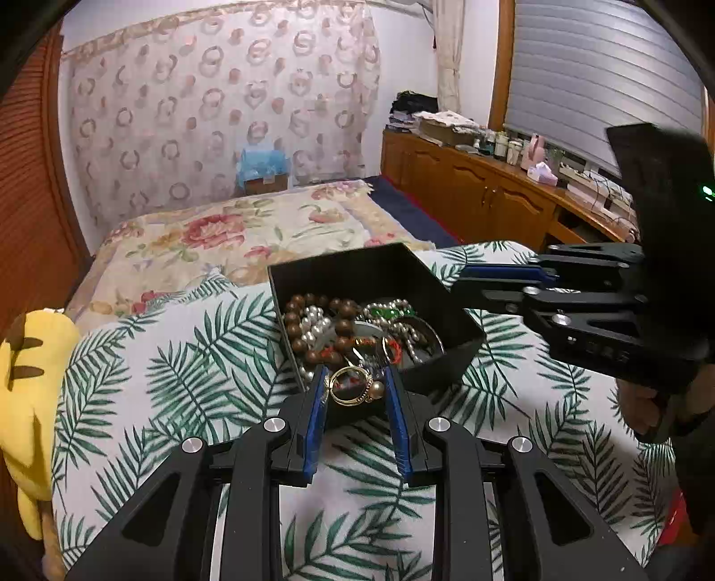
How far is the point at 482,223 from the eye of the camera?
137.9 cm

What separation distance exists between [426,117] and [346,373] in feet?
6.047

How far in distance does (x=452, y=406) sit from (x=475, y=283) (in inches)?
4.09

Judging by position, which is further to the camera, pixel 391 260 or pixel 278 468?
pixel 391 260

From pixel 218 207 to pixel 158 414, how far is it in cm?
116.4

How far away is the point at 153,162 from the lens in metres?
1.277

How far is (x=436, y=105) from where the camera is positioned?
1.631m

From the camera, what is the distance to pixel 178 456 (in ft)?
0.191

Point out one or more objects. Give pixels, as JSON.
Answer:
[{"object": "ring", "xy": [353, 388]}]

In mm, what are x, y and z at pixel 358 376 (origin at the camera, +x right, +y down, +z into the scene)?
(0, 36, 135)

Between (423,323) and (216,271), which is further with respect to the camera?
(216,271)

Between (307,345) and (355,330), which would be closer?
(307,345)

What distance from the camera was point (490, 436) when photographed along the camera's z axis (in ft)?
0.569

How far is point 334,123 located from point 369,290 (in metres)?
1.947

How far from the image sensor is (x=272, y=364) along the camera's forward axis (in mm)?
212

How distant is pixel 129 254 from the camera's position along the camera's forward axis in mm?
755

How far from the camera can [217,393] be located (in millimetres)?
187

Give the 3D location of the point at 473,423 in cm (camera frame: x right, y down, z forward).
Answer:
(8.9, 9.1, 18.2)
